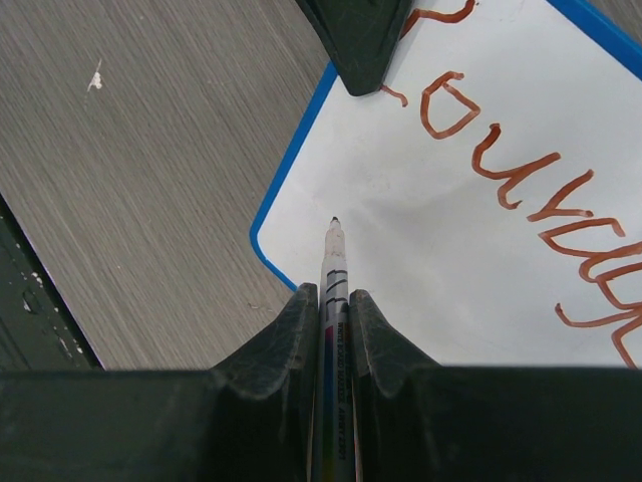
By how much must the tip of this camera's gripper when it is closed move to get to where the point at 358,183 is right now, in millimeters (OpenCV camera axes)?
(13, -46, 51)

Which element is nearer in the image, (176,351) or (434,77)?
(434,77)

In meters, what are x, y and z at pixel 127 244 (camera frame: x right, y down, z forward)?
(-0.134, 0.003, 0.309)

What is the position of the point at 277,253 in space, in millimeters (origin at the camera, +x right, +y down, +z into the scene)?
(-26, 8, 266)

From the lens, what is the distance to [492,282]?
18.7 centimetres

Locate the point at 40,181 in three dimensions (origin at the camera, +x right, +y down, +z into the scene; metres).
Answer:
(-0.196, -0.042, 0.312)

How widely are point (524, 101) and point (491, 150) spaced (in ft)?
0.068

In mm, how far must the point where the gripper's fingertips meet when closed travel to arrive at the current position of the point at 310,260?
104

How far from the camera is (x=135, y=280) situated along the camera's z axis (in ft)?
1.014

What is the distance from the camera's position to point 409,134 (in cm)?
17.0

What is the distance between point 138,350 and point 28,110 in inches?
7.26

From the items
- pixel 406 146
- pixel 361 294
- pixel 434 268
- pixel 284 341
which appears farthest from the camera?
pixel 434 268

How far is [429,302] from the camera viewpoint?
0.216 metres

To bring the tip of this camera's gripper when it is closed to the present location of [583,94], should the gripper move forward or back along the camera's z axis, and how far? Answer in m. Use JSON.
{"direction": "back", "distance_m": 0.021}

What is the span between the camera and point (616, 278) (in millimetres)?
152

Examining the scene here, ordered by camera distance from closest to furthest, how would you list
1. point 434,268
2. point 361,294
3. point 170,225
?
point 361,294 < point 434,268 < point 170,225

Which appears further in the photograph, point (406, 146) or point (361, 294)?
point (406, 146)

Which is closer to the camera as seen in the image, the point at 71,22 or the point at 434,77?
the point at 434,77

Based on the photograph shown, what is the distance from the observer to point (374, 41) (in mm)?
152

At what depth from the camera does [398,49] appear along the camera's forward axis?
155mm

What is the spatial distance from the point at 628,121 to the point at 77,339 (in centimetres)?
34.1

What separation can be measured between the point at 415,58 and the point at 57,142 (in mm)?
269

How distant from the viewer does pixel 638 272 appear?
146mm

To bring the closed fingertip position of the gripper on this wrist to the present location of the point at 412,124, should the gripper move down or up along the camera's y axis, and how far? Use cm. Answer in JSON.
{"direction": "up", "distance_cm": 6.5}

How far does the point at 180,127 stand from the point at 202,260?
9.3 cm

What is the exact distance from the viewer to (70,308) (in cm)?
31.3
